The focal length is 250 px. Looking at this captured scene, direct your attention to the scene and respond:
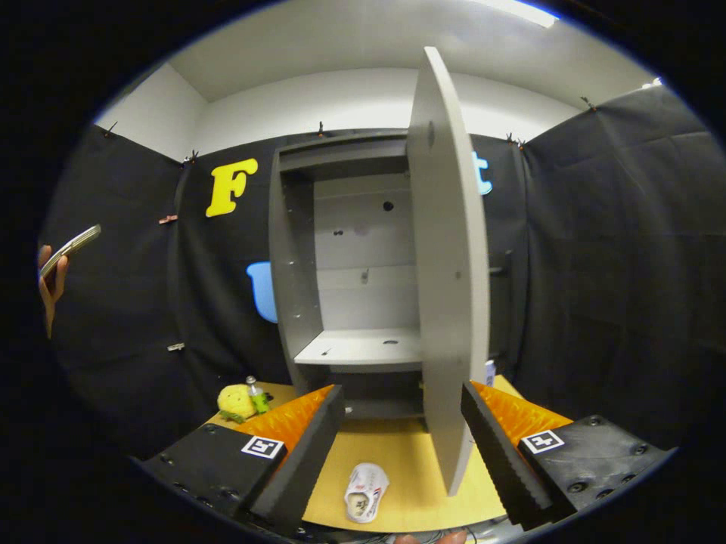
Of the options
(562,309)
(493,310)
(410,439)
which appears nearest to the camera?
(410,439)

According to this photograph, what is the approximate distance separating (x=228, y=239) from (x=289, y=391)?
75.6cm

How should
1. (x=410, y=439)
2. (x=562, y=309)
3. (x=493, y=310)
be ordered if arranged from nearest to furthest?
(x=410, y=439), (x=562, y=309), (x=493, y=310)

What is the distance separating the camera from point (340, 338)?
2.398 feet

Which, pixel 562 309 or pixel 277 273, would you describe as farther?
pixel 562 309

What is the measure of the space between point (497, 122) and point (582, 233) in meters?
0.861

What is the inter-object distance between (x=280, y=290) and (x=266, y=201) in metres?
0.561

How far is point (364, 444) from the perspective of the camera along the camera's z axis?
532mm

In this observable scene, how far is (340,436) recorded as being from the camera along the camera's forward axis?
0.580m

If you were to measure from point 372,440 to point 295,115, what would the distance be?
4.999ft

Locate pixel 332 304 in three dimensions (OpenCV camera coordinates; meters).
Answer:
(-0.107, 0.128, 0.840)

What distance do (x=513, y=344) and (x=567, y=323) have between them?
32.4 cm

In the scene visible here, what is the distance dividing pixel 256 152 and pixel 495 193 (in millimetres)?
1118

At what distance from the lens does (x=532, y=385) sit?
906 mm

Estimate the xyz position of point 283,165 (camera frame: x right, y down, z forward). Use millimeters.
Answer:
(-212, -311, 558)

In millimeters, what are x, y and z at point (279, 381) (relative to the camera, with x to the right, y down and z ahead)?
(-380, 527, 933)

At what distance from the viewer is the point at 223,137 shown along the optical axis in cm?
94.3

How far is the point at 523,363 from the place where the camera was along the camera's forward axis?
99.5cm

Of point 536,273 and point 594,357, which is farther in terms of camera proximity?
point 536,273

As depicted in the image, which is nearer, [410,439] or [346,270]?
[410,439]

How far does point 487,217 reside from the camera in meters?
0.987

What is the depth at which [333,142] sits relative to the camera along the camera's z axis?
1.784ft

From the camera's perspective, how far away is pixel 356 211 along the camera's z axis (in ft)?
2.662
